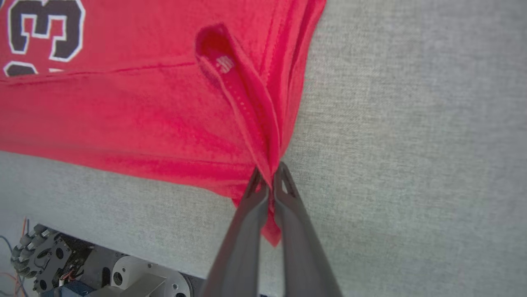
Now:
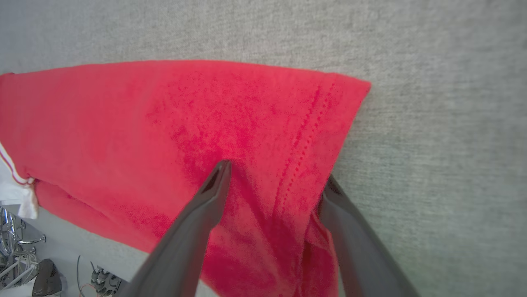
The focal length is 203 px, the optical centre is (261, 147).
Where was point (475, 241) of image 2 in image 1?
[402, 139]
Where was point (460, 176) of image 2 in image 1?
[393, 85]
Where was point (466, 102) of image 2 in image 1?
[400, 26]
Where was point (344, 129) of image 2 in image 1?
[308, 39]
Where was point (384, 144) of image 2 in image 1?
[338, 57]
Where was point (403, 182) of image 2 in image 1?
[351, 90]
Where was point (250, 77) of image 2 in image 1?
out of view
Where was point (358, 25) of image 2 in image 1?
out of view
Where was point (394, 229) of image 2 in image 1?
[341, 132]
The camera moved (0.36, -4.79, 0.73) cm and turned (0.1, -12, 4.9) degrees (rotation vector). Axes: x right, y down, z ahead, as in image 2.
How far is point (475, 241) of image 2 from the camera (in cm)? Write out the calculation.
Same point in image 1: (402, 139)
Lens distortion: too large to triangulate
Estimated depth ≈ 7.6 cm
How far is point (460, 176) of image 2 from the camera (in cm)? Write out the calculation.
Same point in image 1: (393, 85)
Lens distortion: too large to triangulate
Estimated depth ≈ 7.5 cm
